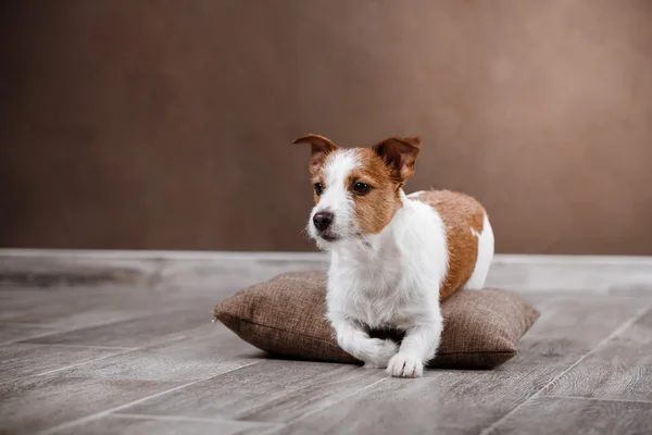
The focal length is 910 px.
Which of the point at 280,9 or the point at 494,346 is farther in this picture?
the point at 280,9

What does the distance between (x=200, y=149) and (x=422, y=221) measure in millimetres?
2144

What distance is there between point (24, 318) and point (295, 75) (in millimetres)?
1669

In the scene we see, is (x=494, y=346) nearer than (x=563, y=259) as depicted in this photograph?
Yes

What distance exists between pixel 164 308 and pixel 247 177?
2.96ft

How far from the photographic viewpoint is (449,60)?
409cm

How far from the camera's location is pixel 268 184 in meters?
4.30

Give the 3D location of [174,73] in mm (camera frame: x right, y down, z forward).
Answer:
(-733, -697, 4398)

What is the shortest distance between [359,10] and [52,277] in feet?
6.53

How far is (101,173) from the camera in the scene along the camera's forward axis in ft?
14.8

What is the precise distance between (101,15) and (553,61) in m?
2.19

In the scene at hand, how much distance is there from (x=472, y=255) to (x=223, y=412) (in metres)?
1.10

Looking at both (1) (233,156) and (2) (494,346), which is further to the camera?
(1) (233,156)

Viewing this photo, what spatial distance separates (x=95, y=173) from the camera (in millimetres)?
4523

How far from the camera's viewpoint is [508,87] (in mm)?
4055

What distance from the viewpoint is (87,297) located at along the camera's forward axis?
403 cm

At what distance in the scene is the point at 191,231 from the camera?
4418 millimetres

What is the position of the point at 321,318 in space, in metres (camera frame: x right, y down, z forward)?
(-0.01, 0.27, 2.48)

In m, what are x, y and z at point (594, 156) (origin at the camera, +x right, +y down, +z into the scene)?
(1.18, -0.27, 3.99)

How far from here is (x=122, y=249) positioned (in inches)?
177

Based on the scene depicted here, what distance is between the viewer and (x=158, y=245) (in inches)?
175
